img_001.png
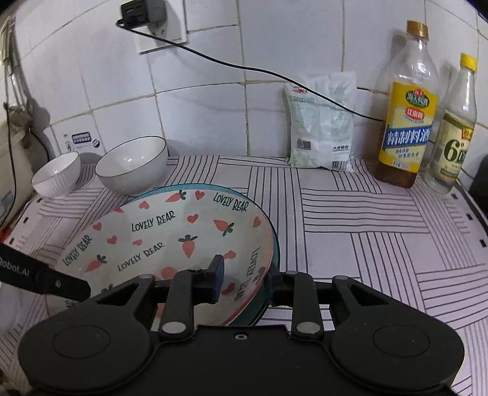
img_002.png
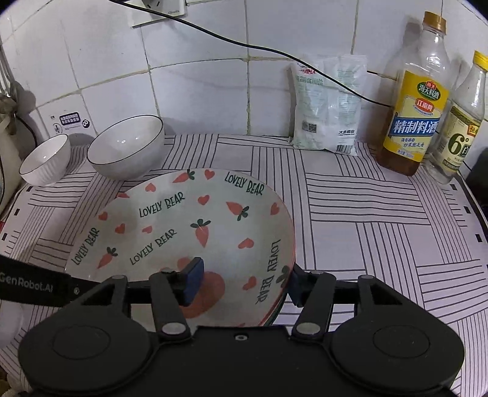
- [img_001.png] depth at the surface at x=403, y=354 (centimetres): 3.8
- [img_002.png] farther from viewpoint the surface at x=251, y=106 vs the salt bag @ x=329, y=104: surface at x=251, y=106
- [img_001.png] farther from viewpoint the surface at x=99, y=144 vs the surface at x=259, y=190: surface at x=99, y=144
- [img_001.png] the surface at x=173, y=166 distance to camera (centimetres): 37.2
